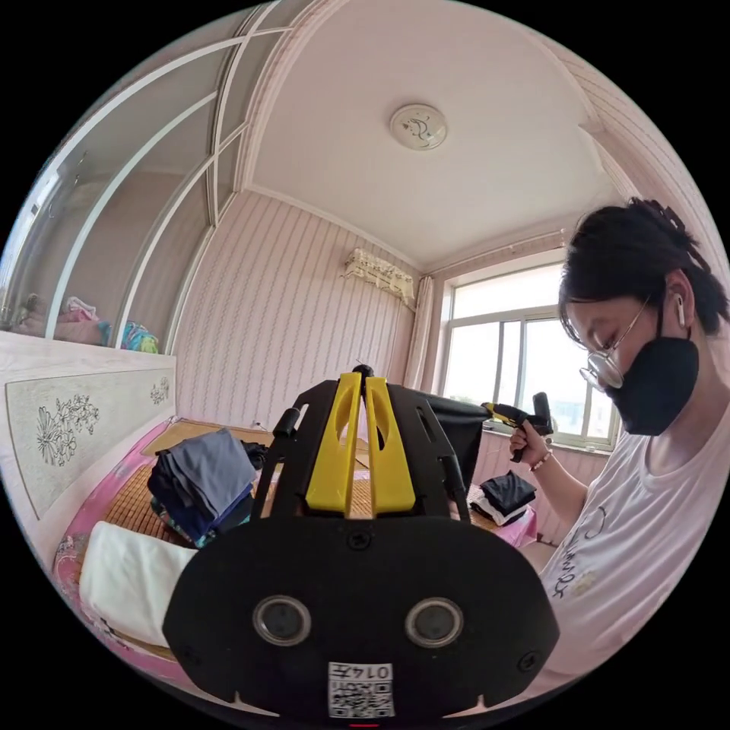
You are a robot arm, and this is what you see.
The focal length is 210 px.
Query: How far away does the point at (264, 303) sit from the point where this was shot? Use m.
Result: 2.14
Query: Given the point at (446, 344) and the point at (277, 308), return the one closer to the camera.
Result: point at (277, 308)
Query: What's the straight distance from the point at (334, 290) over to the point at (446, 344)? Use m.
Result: 1.82
